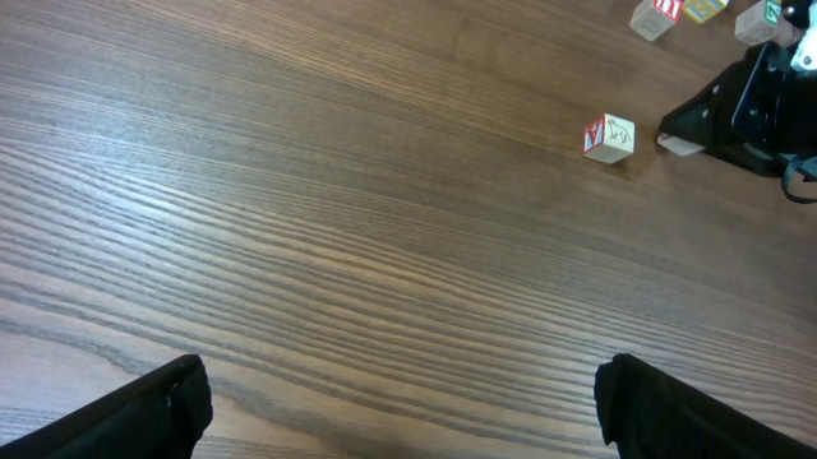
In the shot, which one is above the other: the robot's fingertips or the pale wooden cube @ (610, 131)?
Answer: the pale wooden cube @ (610, 131)
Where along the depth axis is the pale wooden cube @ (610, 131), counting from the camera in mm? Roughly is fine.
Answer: 348 mm
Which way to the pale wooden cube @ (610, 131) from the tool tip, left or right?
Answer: right
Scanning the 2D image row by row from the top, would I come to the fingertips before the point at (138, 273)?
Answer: no
